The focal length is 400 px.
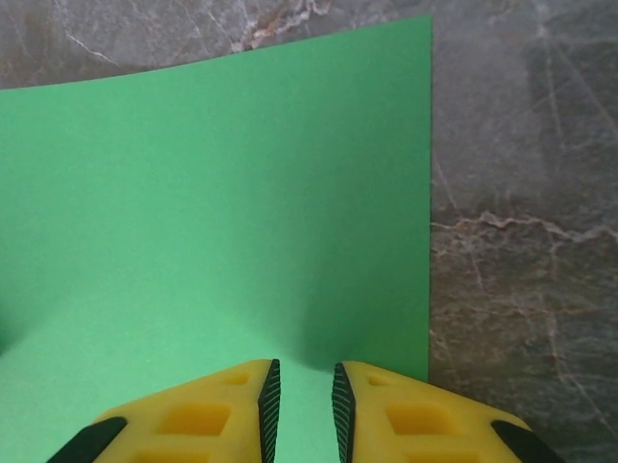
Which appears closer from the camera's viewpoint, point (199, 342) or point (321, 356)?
point (321, 356)

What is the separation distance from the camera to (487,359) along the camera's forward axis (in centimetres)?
7.1

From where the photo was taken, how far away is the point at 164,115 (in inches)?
3.93

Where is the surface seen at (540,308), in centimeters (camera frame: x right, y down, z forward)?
(3.7, 1.3, 6.4)

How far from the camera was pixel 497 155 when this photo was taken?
6.1cm

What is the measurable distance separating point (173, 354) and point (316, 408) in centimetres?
5.2

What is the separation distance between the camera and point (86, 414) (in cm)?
15.5

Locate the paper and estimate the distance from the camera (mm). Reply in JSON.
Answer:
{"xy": [203, 190], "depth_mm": 99}

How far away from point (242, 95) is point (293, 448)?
0.300 feet

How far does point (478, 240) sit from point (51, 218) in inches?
5.67

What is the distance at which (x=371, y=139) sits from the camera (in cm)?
7.1

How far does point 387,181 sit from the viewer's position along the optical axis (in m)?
0.072

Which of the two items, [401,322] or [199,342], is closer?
[401,322]

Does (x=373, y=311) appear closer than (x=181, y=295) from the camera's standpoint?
Yes

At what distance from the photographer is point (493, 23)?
0.184 feet

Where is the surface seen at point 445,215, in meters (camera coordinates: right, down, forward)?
(0.024, -0.003, 0.068)

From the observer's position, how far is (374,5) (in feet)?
0.212
